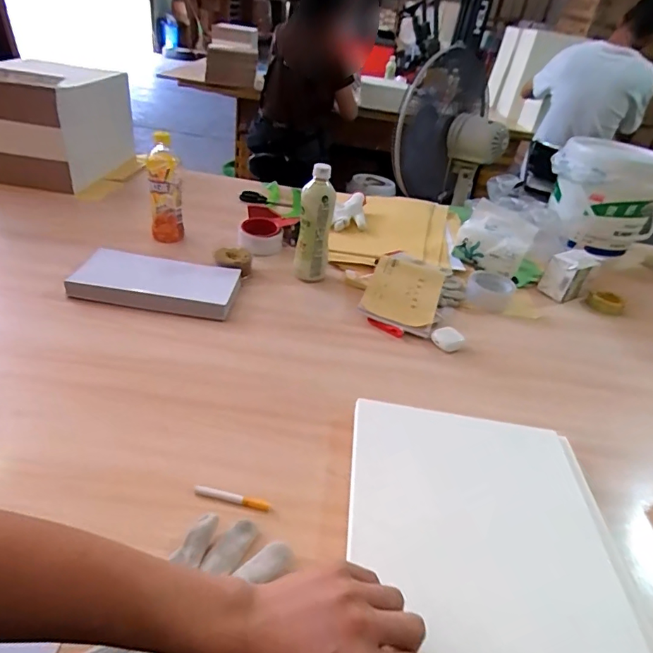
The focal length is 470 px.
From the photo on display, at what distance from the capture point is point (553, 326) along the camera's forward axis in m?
0.883

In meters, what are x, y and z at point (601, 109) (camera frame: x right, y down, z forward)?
(1.153, -0.910, 1.957)

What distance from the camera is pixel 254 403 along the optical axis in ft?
2.057

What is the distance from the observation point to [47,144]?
3.690ft

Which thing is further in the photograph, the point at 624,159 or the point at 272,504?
the point at 624,159

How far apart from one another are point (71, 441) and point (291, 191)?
0.968m

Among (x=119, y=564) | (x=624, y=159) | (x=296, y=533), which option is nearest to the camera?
(x=119, y=564)

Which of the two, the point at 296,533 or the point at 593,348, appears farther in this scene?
the point at 593,348

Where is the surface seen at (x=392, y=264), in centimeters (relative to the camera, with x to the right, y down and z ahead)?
(12.8, -12.1, 90.7)

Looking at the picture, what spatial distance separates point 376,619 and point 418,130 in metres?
1.396

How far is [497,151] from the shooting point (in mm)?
1304

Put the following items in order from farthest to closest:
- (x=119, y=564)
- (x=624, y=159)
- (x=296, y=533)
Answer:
(x=624, y=159), (x=296, y=533), (x=119, y=564)

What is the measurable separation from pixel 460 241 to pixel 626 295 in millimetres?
393

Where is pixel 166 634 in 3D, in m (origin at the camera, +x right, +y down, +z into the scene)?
(-0.108, 0.209, 0.317)

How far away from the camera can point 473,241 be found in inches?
39.54

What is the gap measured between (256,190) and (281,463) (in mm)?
932

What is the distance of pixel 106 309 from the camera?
0.755 metres

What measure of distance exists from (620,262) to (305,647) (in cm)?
119.2

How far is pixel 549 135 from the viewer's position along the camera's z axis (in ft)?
7.173

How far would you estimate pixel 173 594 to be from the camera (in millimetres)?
322

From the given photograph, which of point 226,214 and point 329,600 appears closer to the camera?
point 329,600

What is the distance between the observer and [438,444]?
574 millimetres

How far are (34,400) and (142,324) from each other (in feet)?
0.646
